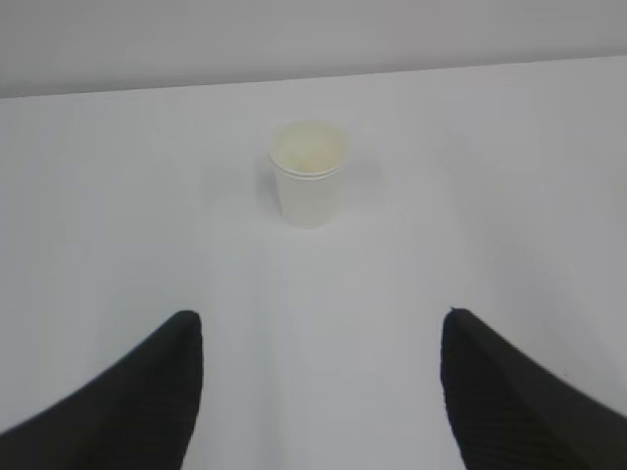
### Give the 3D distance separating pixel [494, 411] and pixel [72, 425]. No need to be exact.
7 cm

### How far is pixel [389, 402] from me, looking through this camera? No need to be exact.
Pixel [389, 402] sits about 37 cm away.

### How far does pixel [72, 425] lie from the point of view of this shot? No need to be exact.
Pixel [72, 425] sits about 7 cm away.

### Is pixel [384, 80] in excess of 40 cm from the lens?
Yes.

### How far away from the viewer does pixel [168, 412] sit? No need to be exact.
The depth is 9 cm.

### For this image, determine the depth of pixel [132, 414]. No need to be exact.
Roughly 8 cm from the viewpoint.

